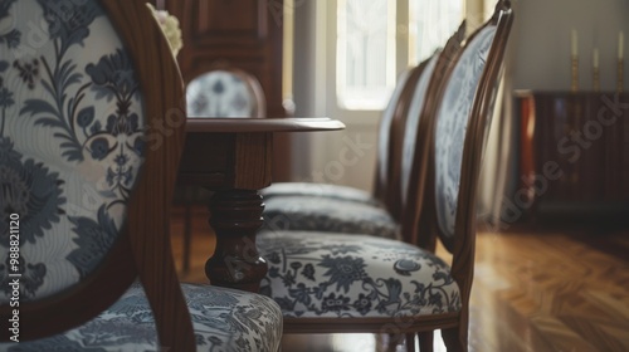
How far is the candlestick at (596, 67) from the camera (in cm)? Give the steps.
Opposite edges: (596, 48), (596, 91)
Real size ≈ 23.3 cm
Apparent size = 91 - 48 = 43 px
Focal length ≈ 840 px
Distance = focal length × real size / apparent size = 840 × 23.3 / 43 = 455.2 cm
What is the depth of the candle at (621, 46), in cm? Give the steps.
Opposite edges: (621, 30), (620, 59)
Real size ≈ 14.9 cm
Apparent size = √((621 - 620)² + (59 - 30)²) = 29 px
Distance = focal length × real size / apparent size = 840 × 14.9 / 29 = 431.6 cm
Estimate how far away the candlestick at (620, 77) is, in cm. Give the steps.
Opposite edges: (621, 58), (619, 93)
Real size ≈ 18.6 cm
Apparent size = √((621 - 619)² + (93 - 58)²) = 35 px
Distance = focal length × real size / apparent size = 840 × 18.6 / 35 = 446.4 cm
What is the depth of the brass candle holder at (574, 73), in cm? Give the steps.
Opposite edges: (574, 55), (574, 91)
Real size ≈ 19.5 cm
Apparent size = 91 - 55 = 36 px
Distance = focal length × real size / apparent size = 840 × 19.5 / 36 = 455.0 cm
